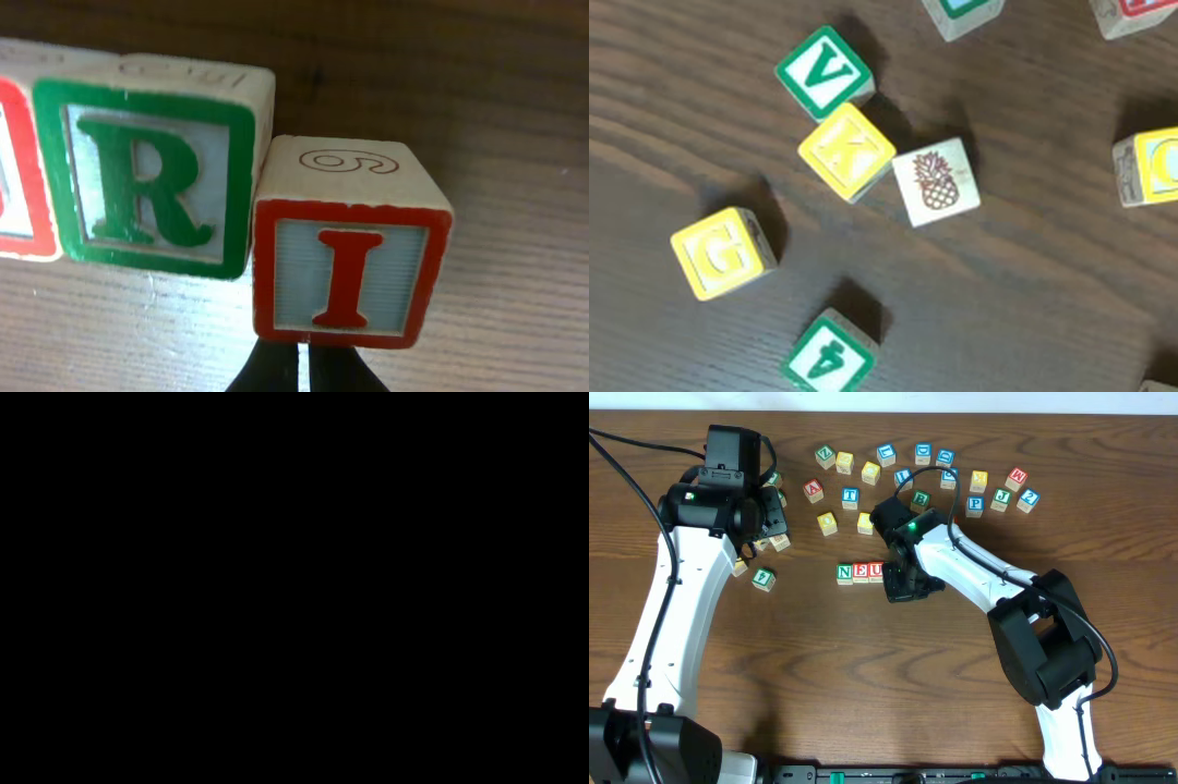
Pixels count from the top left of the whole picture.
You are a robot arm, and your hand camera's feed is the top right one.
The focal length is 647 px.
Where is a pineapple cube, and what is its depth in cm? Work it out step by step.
Position in the image: (938, 181)
Edges: (901, 193), (972, 169)
Apparent span = √((972 - 901)² + (193 - 169)²) = 75 px
Physical span ≈ 3.1 cm
Distance from the camera = focal length × physical span / apparent span = 647 × 3.1 / 75 = 26.7 cm
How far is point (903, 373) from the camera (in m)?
0.294
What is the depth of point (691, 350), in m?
0.292
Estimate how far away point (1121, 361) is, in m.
0.296
